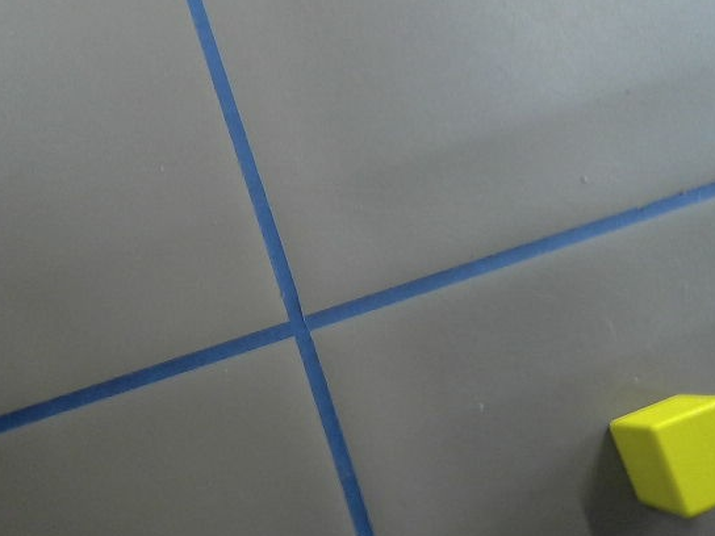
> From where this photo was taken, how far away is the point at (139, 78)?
about 398 mm
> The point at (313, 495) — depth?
about 355 mm
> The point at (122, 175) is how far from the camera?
about 385 mm
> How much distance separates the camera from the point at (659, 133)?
about 418 mm
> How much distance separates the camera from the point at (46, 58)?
about 396 mm
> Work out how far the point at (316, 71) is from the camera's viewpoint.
about 409 mm
